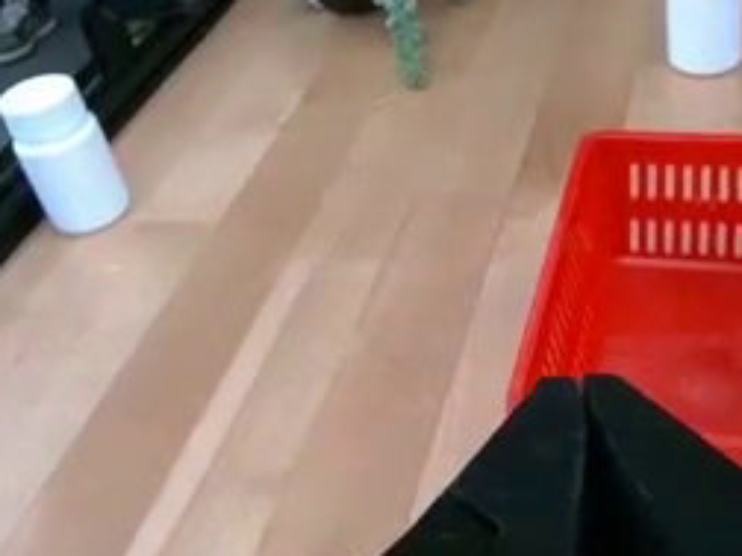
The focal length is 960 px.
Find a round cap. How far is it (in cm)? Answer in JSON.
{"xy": [42, 104], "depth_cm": 44.2}
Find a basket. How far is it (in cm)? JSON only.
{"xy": [722, 272], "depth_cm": 40.0}
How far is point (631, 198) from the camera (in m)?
0.40
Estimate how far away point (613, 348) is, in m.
0.38
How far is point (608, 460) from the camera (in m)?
0.09
